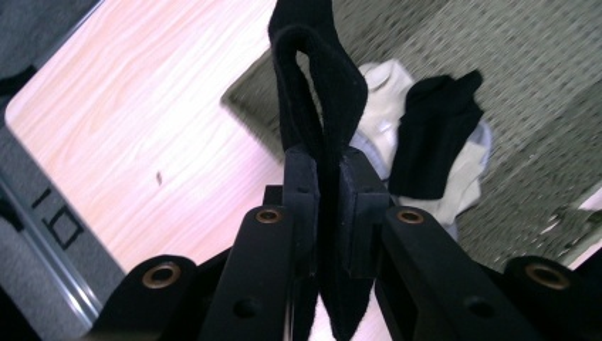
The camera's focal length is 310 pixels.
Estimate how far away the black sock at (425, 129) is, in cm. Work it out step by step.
Real size ≈ 6.1 cm
Edges: (401, 123), (464, 140)
Apparent size = sqrt((464 - 401)^2 + (140 - 123)^2) = 65 px
Depth = focal length * real size / apparent size = 310 * 6.1 / 65 = 29.1 cm
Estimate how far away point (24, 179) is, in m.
1.152
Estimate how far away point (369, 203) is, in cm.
8.3
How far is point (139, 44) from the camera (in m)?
0.385
